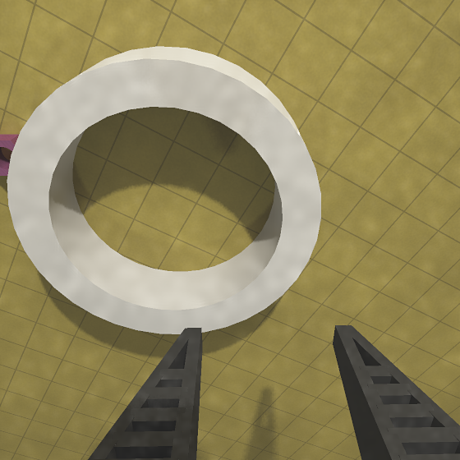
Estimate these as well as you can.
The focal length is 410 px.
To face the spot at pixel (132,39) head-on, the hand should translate 4 centimeters to the left and 7 centimeters up.
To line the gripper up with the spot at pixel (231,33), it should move 1 centimeter to the left and 7 centimeters up.
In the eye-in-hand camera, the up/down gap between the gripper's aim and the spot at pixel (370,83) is 6 centimeters up.
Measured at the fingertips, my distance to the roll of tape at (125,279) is 7 centimeters.
